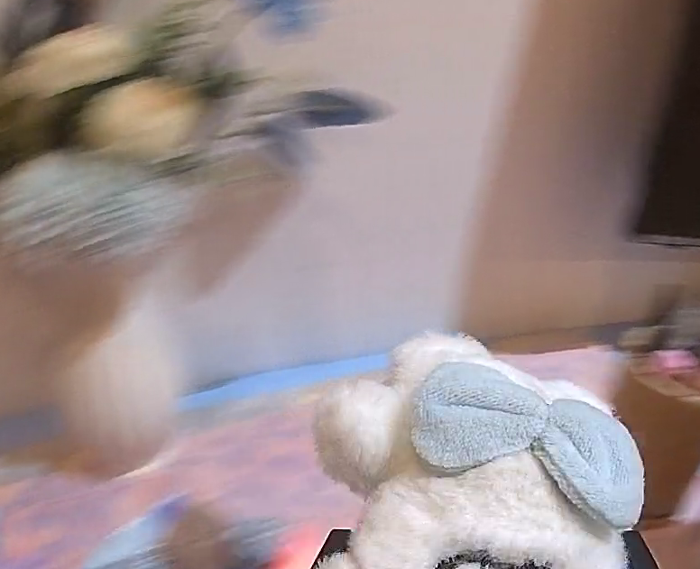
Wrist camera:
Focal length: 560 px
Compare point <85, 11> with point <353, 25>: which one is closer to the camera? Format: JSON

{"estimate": "point <85, 11>"}

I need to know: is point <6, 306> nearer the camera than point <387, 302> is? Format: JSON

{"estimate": true}

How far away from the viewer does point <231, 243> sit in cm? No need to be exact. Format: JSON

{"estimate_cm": 42}

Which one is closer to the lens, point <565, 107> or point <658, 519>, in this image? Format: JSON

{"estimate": "point <658, 519>"}

